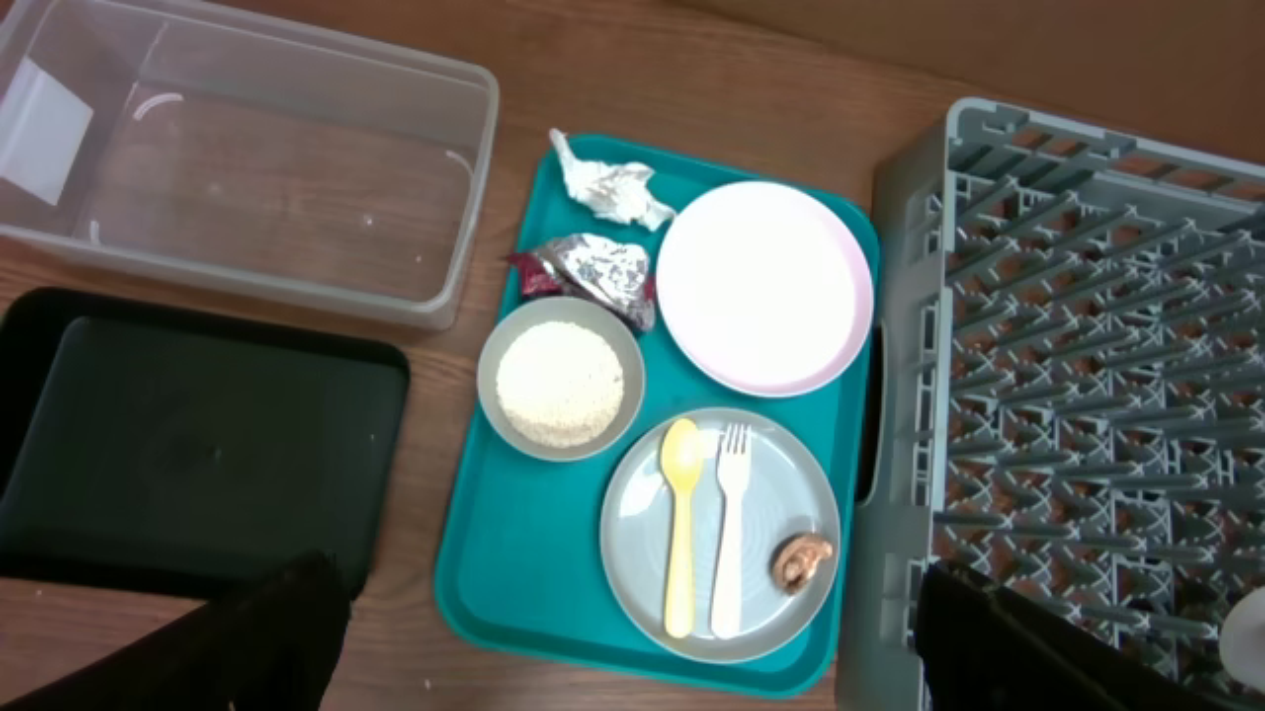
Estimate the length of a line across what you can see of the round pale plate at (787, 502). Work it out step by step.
Real size ≈ 18.7 cm
Edge pixels: (720, 409), (720, 662)
Apparent size = 662 - 409 = 253 px
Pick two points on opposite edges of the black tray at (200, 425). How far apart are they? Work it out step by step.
Real size ≈ 19.9 cm
Edge pixels: (176, 593), (209, 314)
Apparent size = √((209 - 176)² + (593 - 314)²) = 281 px
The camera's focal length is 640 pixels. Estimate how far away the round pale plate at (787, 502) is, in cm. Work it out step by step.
Distance from the camera = focal length · real size / apparent size = 640 · 18.7 / 253 = 47.3 cm
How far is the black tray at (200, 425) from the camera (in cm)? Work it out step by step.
Distance from the camera = focal length · real size / apparent size = 640 · 19.9 / 281 = 45.3 cm
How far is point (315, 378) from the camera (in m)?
0.481
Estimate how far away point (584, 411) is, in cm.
49.3
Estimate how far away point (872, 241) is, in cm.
56.0
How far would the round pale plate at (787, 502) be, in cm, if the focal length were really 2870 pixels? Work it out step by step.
Distance from the camera = focal length · real size / apparent size = 2870 · 18.7 / 253 = 212.1 cm
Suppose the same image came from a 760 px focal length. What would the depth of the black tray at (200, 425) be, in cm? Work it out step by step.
Distance from the camera = focal length · real size / apparent size = 760 · 19.9 / 281 = 53.8 cm
